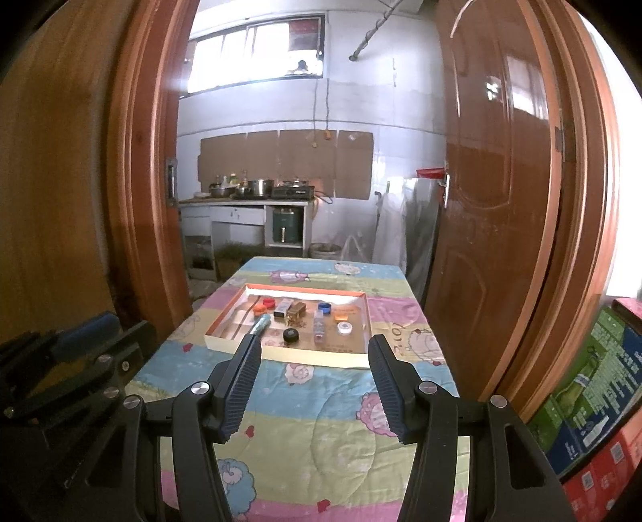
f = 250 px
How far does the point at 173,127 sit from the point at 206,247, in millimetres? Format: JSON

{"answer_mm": 1910}

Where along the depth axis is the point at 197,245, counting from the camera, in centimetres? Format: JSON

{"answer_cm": 213.4}

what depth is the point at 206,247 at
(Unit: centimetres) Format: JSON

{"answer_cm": 213.5}

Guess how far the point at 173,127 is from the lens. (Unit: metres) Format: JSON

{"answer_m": 0.372}

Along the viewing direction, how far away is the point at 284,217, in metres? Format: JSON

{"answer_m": 1.997}

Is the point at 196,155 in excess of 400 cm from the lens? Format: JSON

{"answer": false}

